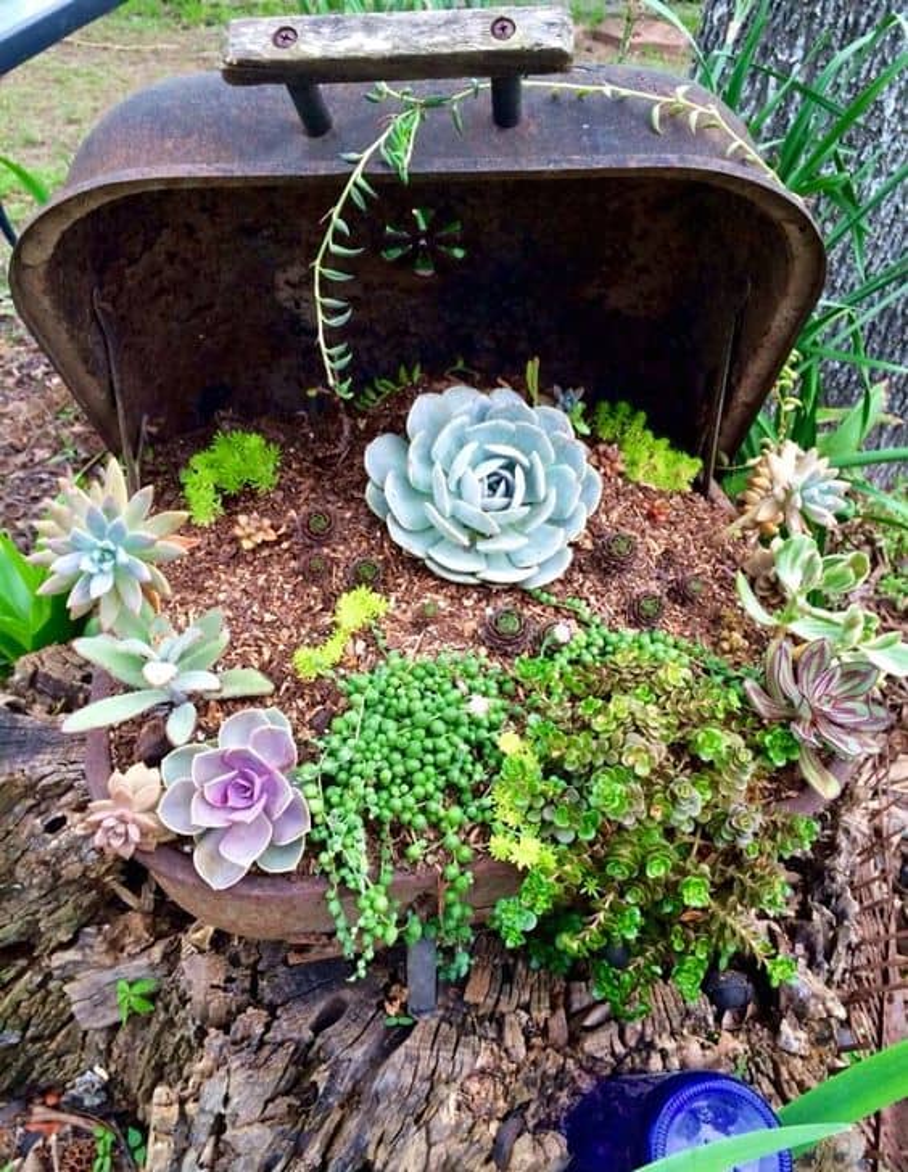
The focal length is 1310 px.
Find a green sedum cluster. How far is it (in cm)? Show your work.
Pixel: (638, 818)
Edge pixels: (596, 625), (686, 995)
Size in pixels = sqrt((686 - 596)^2 + (995 - 625)^2) = 381 px
Physical size ≈ 18.9 cm
Distance = focal length * physical size / size in pixels = 1310 * 18.9 / 381 = 65.0 cm
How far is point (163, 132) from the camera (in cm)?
62.6
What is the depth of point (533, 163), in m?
0.615
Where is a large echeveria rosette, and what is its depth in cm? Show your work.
Pixel: (483, 486)
Edge pixels: (366, 456), (590, 515)
Size in pixels = sqrt((590 - 366)^2 + (515 - 456)^2) = 232 px
Physical size ≈ 13.0 cm
Distance = focal length * physical size / size in pixels = 1310 * 13.0 / 232 = 73.4 cm
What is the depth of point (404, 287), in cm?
81.9
